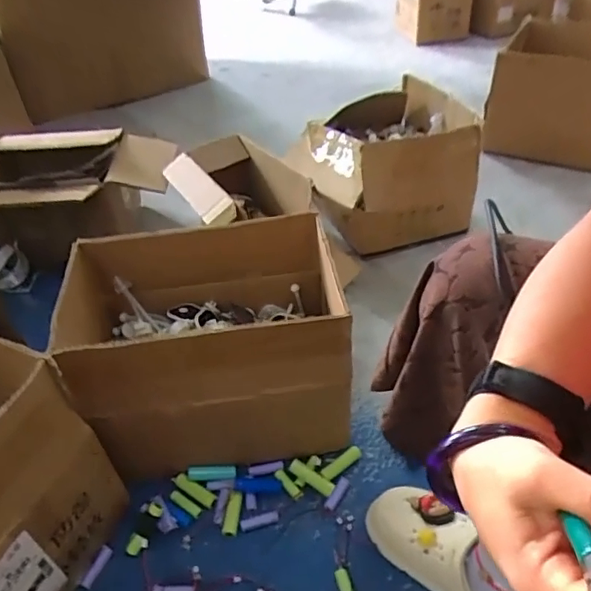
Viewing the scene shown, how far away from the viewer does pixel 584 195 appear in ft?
4.789

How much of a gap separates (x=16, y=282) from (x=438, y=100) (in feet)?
3.433

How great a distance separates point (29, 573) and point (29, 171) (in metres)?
0.858

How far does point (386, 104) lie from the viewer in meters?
1.360

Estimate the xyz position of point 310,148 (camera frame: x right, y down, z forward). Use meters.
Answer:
(0.037, -0.359, 1.310)

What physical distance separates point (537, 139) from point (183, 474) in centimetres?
133.8

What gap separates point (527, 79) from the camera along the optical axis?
1.431 m

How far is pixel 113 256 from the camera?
757 millimetres

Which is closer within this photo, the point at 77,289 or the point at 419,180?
the point at 77,289

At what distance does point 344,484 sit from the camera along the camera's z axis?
0.743 metres

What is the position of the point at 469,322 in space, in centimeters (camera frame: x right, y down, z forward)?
(13.9, 2.2, 42.9)

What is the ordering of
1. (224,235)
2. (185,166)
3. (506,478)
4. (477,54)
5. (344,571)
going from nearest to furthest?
(506,478), (344,571), (224,235), (185,166), (477,54)

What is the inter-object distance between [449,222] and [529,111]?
1.679 feet

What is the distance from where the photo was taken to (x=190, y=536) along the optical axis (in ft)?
2.293

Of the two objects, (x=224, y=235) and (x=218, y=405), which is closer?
(x=218, y=405)

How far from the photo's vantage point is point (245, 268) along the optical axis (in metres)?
0.822

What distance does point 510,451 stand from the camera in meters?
0.271

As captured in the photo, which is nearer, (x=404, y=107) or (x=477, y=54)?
(x=404, y=107)

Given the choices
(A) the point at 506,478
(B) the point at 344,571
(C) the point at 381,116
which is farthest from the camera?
(C) the point at 381,116

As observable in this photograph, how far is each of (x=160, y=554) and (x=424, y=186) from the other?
2.775ft

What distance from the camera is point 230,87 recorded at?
2.047 meters

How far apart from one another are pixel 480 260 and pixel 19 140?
102.6 centimetres

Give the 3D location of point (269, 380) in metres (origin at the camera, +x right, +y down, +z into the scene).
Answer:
(-0.032, 0.104, 0.658)
